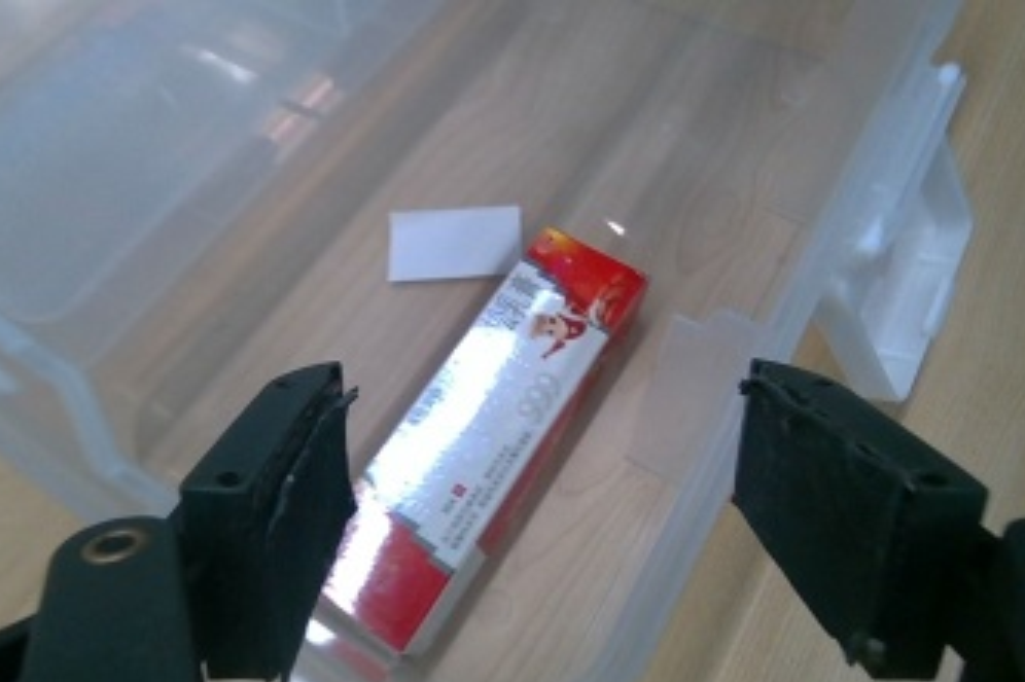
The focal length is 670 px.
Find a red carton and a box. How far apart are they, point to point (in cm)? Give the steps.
Red carton: pixel (443, 489), depth: about 19.4 cm
Box: pixel (118, 171), depth: about 29.9 cm
Gap in the image plane: about 19.4 cm
Depth gap = 29.9 - 19.4 = 10.5 cm
Distance = sqrt(gap in the image plane^2 + depth gap^2) = sqrt(19.4^2 + 10.5^2) = 22.1 cm
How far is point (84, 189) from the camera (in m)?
0.29
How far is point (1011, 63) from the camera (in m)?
0.29
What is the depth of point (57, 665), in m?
0.05
